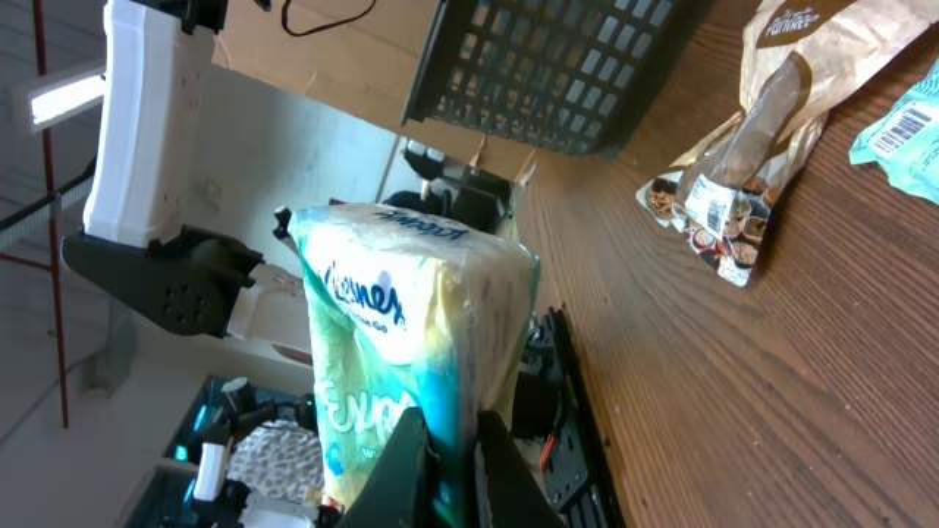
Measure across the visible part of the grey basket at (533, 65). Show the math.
True size ≈ 27.5 cm
Edges: (415, 77), (643, 77)
Apparent size = 643 − 415 = 228 px
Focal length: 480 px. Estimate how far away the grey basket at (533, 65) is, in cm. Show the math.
Depth = focal length × true size ÷ apparent size = 480 × 27.5 ÷ 228 = 57.9 cm
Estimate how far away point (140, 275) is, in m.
0.383
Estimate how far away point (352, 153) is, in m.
3.671
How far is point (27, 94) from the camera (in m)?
2.530
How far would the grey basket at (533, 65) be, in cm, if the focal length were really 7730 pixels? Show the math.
Depth = focal length × true size ÷ apparent size = 7730 × 27.5 ÷ 228 = 932.3 cm
